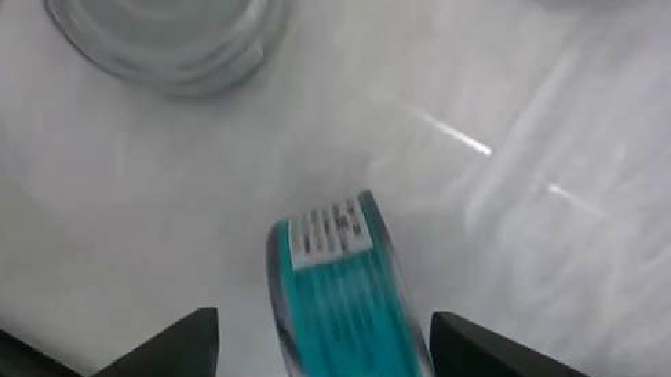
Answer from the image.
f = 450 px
Compute the depth of the teal-labelled tin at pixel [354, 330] in camera coordinates. No need to be exact.
Answer:
around 104 mm
What is the lateral distance, with direction, from the gripper tips to the teal-labelled tin? No need to be exact.
Answer:
5 mm right
